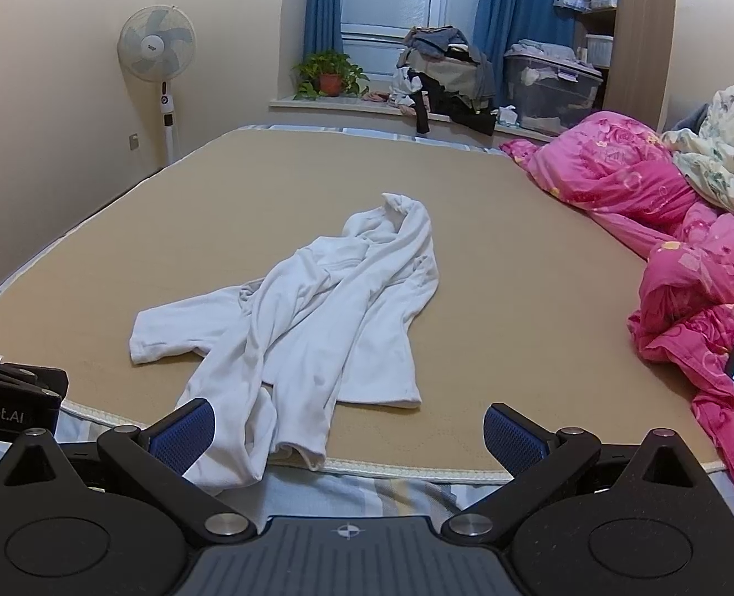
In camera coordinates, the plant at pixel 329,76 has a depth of 7.3 ft.
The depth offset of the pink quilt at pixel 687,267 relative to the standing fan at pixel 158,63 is -3.7 ft.
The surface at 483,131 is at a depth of 6.6 ft.
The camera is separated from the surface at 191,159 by 3.8 ft.
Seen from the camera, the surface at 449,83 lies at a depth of 6.8 ft.
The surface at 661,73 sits 5.2 ft from the camera.
